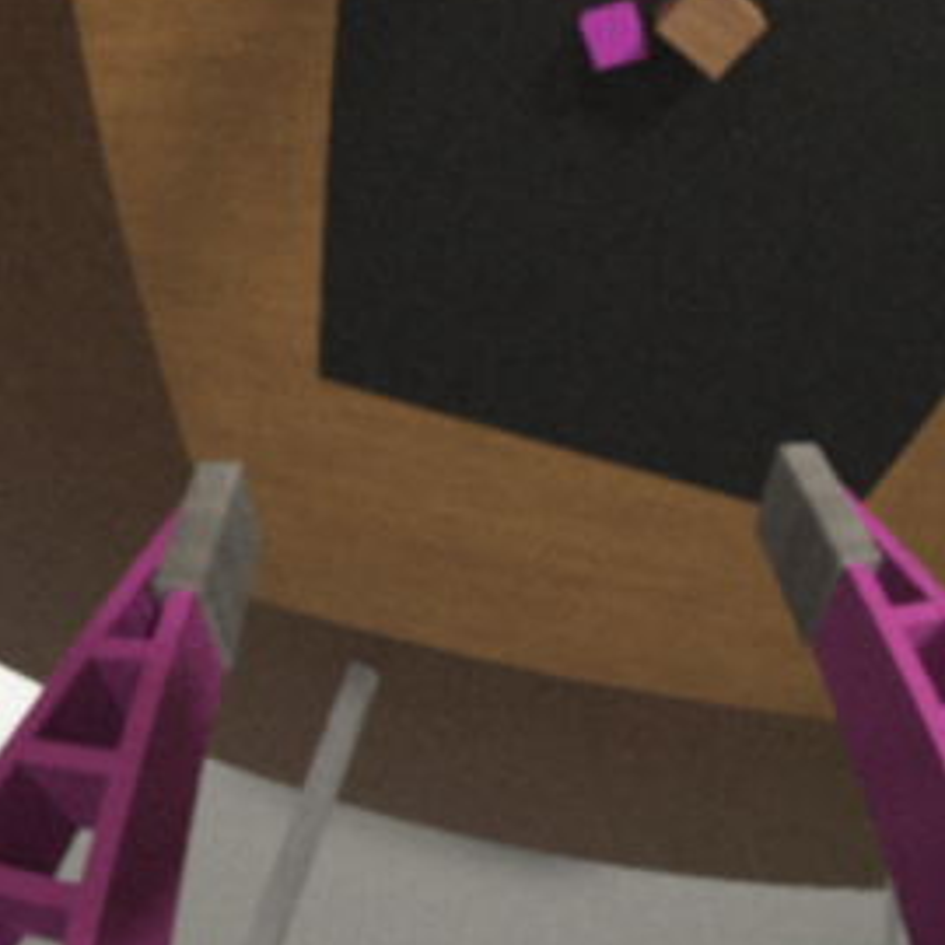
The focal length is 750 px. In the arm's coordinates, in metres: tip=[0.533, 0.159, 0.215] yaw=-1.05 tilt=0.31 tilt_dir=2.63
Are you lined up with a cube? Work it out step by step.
Cube: pixel (614, 36)
Spot straight below the gripper: (617, 56)
Gap right in the image ≈ -0.002 m
Gap up in the image ≈ 0.009 m
Image right, in the arm's axes = (cos(yaw), sin(yaw)) = (cos(-1.05), sin(-1.05)) = (0.498, -0.867)
Image up, in the arm's axes = (-sin(yaw), cos(yaw)) = (0.867, 0.498)
Move = gap right · image right + gap up · image up = -0.002 · (0.498, -0.867) + 0.009 · (0.867, 0.498) = (0.007, 0.006) m
New position = tip + move = (0.533, 0.159) + (0.007, 0.006) = (0.540, 0.165) m
Distance to move = √(0.007² + 0.006²) = 0.009 m
Lined up (within 0.02 m)? 0.009 < 0.02, so yes
